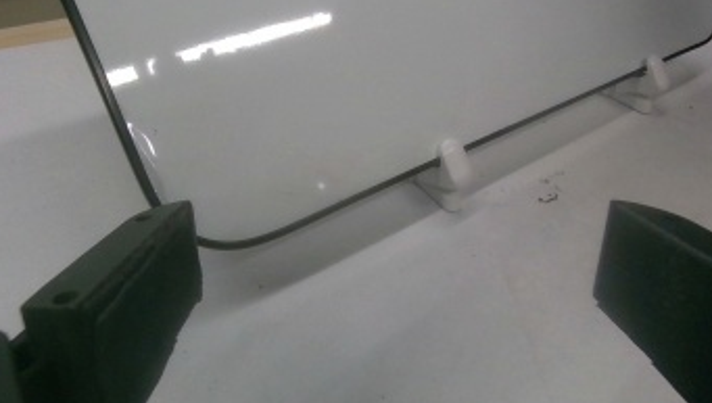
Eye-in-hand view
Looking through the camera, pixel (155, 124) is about 16cm away.
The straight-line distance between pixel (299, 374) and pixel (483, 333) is 7cm.
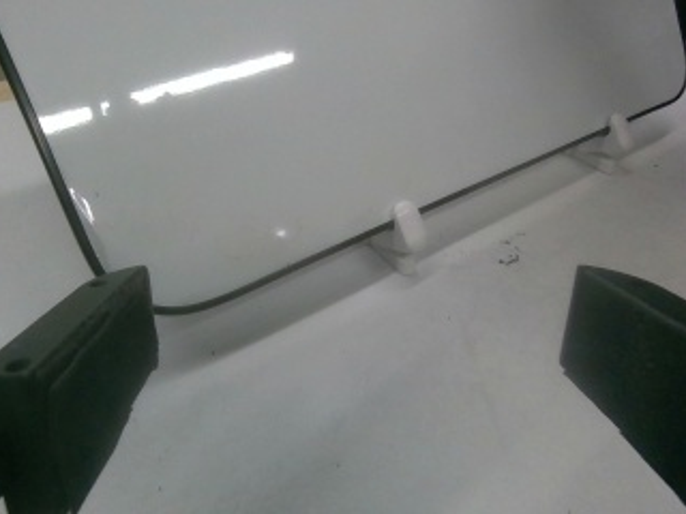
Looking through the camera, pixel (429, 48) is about 22cm away.
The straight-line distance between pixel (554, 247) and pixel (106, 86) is 22cm.
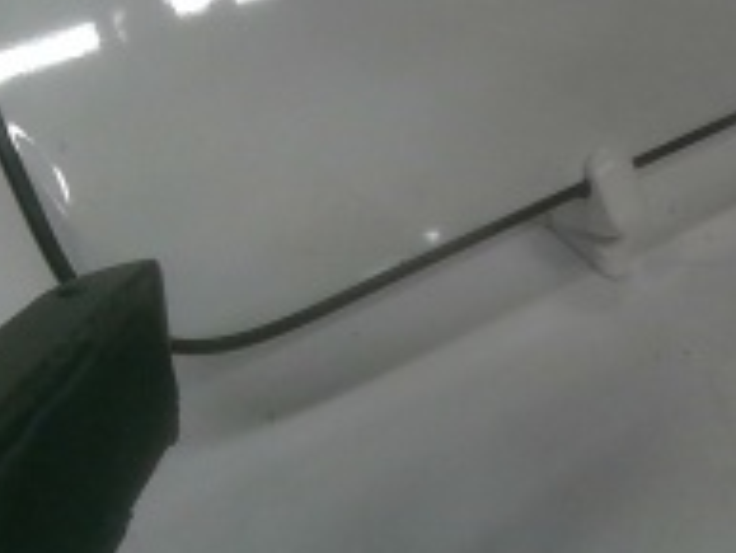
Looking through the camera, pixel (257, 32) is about 17cm away.
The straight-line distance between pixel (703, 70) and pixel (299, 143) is 11cm.
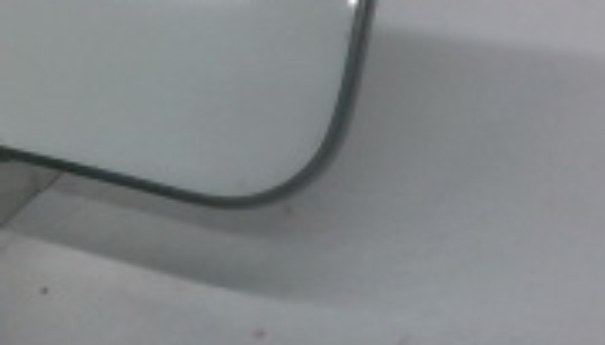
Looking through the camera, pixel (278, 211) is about 23cm away.
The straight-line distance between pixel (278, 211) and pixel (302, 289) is 3cm.
